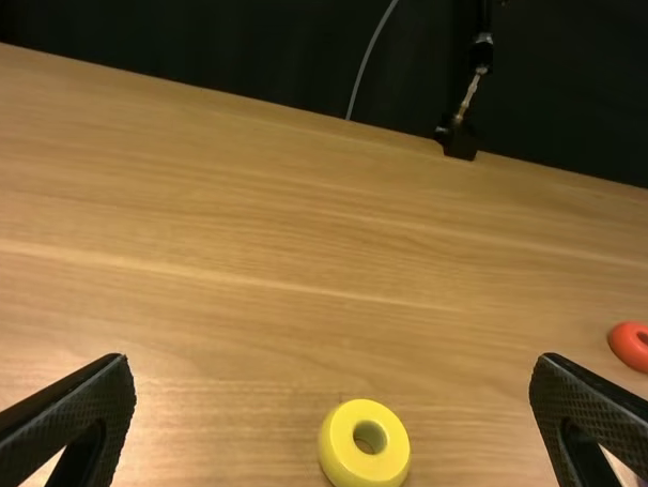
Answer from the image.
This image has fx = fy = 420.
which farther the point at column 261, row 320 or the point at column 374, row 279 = the point at column 374, row 279
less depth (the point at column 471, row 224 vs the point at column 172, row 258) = the point at column 172, row 258
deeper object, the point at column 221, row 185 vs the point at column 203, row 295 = the point at column 221, row 185
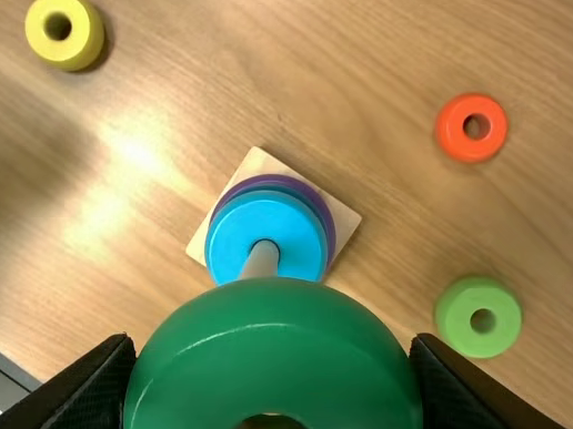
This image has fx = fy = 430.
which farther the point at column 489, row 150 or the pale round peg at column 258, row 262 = the point at column 489, row 150
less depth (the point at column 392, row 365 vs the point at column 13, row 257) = the point at column 392, row 365
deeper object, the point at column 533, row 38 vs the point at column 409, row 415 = the point at column 533, row 38
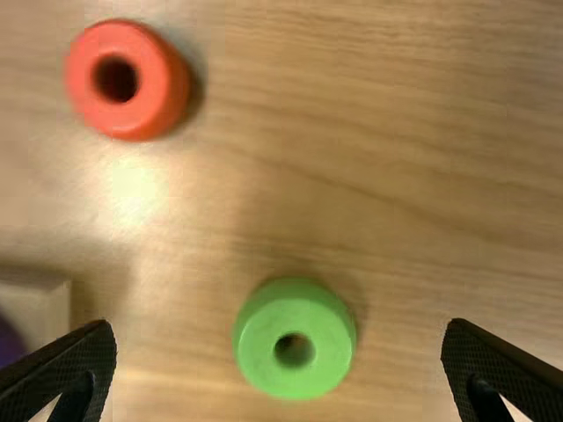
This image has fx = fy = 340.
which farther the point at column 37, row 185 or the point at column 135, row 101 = the point at column 37, row 185
